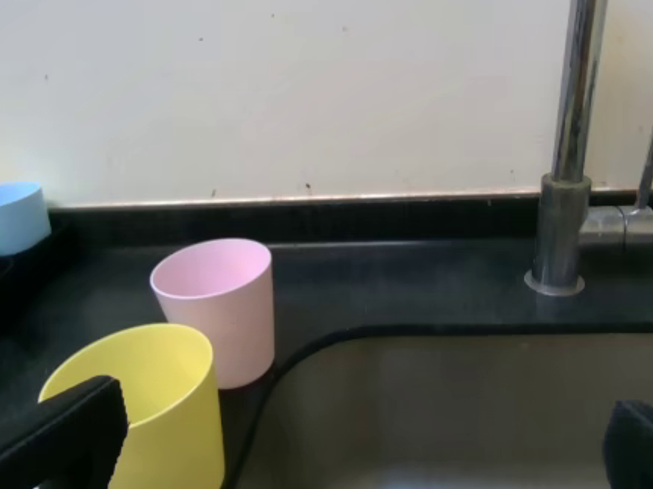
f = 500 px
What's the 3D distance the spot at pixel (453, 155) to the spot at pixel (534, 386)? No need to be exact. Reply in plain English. The distance from the spot at pixel (453, 155) to the spot at pixel (534, 386) is 23 centimeters.
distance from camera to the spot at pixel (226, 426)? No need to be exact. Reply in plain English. Along the camera's viewing axis, the spot at pixel (226, 426) is 31 centimeters out.
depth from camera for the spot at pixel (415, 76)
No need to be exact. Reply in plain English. Measured from the camera, the spot at pixel (415, 76) is 45 centimeters away.
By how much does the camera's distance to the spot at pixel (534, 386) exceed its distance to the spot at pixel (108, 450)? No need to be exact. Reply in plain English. The spot at pixel (534, 386) is farther from the camera than the spot at pixel (108, 450) by 24 centimeters.
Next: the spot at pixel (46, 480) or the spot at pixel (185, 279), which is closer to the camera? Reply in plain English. For the spot at pixel (46, 480) versus the spot at pixel (185, 279), closer to the camera is the spot at pixel (46, 480).
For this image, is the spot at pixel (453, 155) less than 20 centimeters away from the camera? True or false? False.
